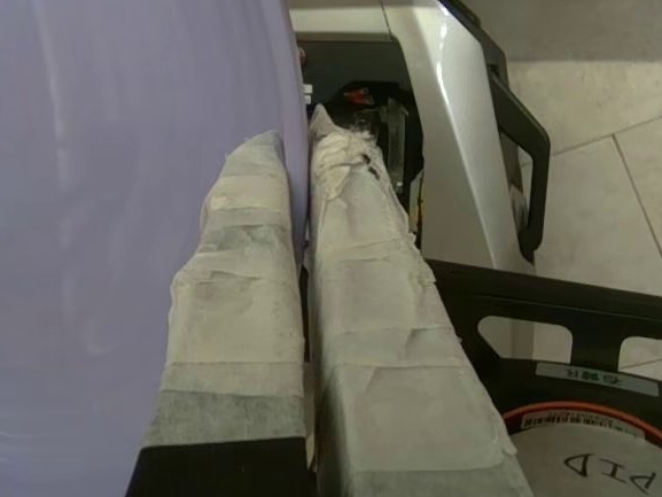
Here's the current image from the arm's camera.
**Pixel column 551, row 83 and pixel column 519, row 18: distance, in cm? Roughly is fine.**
About 10 cm

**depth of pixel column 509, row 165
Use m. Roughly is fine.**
About 0.87 m

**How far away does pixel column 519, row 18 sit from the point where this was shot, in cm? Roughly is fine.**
About 101 cm

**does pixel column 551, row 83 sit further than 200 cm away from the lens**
No

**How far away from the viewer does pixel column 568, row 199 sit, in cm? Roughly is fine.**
About 107 cm

